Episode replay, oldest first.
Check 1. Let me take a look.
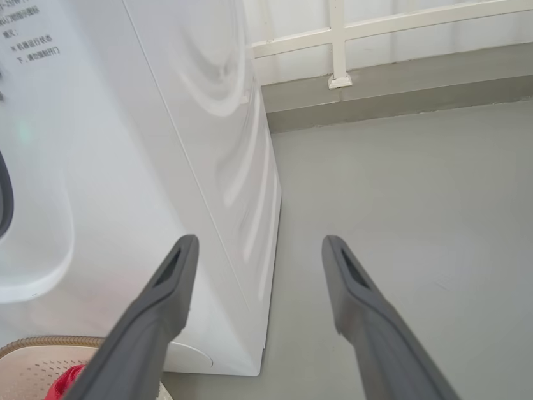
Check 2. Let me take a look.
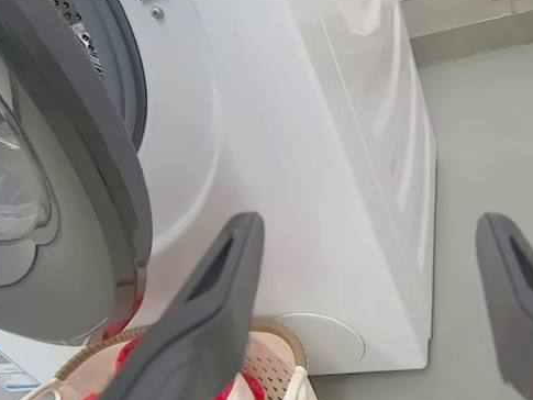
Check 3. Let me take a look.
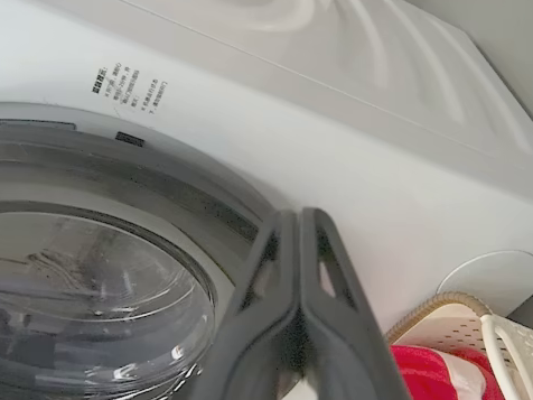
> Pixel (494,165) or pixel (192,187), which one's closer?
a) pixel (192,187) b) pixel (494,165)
a
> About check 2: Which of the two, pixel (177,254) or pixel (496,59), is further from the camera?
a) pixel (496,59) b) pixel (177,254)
a
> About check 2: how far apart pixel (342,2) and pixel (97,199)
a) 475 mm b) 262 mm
b
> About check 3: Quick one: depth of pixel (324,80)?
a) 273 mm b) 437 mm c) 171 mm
b
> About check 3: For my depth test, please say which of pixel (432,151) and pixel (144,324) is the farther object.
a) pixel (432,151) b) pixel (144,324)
b
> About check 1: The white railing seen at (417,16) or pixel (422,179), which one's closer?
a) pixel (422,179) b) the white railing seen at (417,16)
a
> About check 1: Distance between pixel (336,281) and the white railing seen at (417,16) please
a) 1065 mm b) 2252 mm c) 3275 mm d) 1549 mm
a
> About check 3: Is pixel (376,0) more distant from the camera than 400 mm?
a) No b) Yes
b
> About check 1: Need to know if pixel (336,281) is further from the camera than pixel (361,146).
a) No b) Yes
a
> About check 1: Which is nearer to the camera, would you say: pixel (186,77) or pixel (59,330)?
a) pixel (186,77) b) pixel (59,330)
a
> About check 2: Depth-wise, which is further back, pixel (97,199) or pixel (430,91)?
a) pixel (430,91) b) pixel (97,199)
a
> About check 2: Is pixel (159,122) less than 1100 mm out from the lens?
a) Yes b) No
a
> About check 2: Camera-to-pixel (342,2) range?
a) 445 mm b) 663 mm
a
